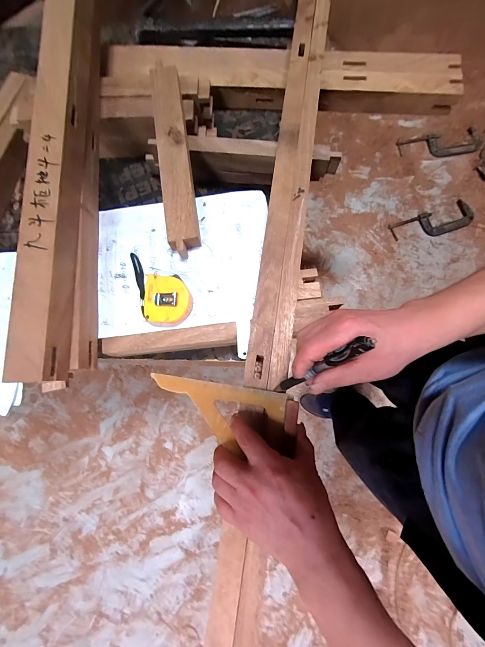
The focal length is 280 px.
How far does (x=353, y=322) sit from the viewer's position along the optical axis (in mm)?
265

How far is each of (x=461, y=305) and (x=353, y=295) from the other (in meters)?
1.00

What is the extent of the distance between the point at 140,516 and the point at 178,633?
42.6 centimetres

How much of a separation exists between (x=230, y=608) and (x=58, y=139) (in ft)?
1.97

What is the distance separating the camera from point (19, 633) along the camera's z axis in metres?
1.04

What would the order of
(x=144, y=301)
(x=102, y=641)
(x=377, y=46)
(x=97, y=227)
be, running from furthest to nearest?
(x=377, y=46)
(x=102, y=641)
(x=97, y=227)
(x=144, y=301)

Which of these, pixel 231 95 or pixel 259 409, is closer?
pixel 259 409

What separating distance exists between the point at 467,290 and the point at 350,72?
20.57 inches

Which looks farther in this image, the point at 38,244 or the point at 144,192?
the point at 144,192

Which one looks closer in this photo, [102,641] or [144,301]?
[144,301]

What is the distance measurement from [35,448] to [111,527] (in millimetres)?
447

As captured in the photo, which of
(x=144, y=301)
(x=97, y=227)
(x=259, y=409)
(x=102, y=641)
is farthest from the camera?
(x=102, y=641)

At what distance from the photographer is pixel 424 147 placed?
129.4 centimetres

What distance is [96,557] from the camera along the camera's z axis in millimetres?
1078

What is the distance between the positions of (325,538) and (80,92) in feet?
2.12

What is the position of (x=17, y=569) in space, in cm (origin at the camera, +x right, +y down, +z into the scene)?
(-85.3, 93.5, 106.8)

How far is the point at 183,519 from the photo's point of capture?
1.11 metres

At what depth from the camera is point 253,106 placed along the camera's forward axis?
0.58 metres

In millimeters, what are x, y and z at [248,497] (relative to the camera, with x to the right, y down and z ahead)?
(6, 173, 278)

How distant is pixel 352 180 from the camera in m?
1.32

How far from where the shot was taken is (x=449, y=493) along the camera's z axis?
30.7cm

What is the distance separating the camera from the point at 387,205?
1.29 metres

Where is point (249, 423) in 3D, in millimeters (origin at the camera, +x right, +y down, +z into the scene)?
(9, 122, 342)
